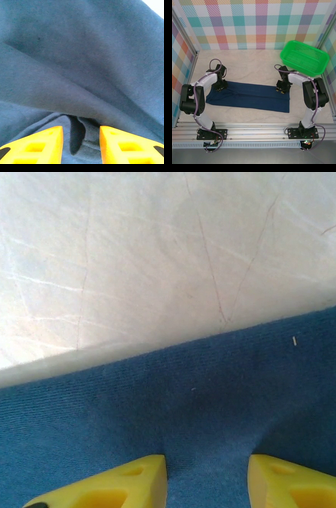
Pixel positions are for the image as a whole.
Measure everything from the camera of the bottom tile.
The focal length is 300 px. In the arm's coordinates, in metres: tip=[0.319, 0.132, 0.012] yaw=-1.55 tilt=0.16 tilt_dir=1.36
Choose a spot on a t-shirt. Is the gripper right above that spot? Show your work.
T-shirt: pixel (305, 387)
Spot straight below the gripper: (207, 468)
Offset right in the picture ≈ 0.026 m
Offset up in the picture ≈ 0.032 m
Picture right, in the arm's axes = (cos(yaw), sin(yaw)) = (cos(-1.55), sin(-1.55)) = (0.021, -1.000)
Picture up, in the arm's axes = (-sin(yaw), cos(yaw)) = (1.000, 0.021)
Move = offset right × picture right + offset up × picture up = 0.026 × (0.021, -1.000) + 0.032 × (1.000, 0.021) = (0.033, -0.025) m
Goal = tip + move = (0.319, 0.132) + (0.033, -0.025) = (0.352, 0.107) m
Distance to move = √(0.033² + (-0.025)²) = 0.041 m
Lined up (within 0.02 m)? 0.041 ≥ 0.02, so no
